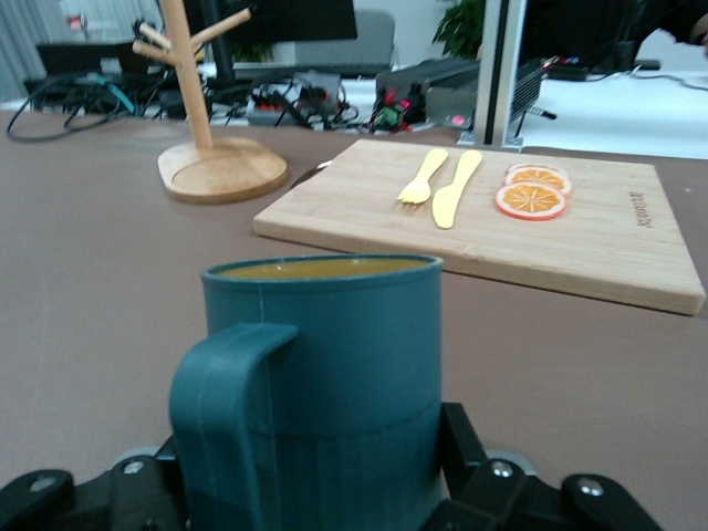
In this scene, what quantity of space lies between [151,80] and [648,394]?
0.986 meters

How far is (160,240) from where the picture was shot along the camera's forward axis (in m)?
0.382

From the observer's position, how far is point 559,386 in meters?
0.222

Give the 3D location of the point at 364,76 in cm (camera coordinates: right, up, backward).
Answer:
(1.8, 49.4, -109.2)

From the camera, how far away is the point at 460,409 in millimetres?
147

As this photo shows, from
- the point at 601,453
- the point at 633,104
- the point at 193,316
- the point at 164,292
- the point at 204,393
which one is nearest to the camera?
the point at 204,393

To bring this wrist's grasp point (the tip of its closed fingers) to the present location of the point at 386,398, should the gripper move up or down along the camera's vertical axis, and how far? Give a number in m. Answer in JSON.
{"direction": "up", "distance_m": 0.031}

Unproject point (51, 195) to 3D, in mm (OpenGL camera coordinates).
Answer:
(-351, 86, -487)

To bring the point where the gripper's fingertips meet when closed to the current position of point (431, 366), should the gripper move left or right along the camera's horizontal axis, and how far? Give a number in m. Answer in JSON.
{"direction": "right", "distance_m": 0.031}

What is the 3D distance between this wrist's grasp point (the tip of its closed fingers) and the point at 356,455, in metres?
0.063

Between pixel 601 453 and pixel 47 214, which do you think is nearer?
pixel 601 453

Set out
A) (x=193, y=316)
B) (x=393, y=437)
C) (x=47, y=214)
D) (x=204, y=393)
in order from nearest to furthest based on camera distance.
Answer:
(x=204, y=393) < (x=393, y=437) < (x=193, y=316) < (x=47, y=214)

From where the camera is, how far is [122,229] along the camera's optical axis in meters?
0.404

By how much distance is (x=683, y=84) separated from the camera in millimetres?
846

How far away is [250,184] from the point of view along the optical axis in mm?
457

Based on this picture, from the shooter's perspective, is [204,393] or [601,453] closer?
[204,393]

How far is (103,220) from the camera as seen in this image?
42.3cm

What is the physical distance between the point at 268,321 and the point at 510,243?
0.843ft

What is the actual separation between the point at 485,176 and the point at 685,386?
0.264 metres

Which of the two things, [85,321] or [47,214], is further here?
[47,214]

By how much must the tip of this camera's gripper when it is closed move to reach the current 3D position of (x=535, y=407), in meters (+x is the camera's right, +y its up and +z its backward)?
(0.099, -0.006, -0.048)

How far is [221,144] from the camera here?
0.584 metres

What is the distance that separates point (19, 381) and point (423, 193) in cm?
31.9

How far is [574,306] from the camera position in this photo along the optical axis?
0.277 m

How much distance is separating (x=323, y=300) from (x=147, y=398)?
0.179 m

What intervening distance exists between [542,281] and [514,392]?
3.97 inches

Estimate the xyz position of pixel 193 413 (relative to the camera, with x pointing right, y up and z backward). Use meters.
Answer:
(-0.032, -0.028, -0.083)
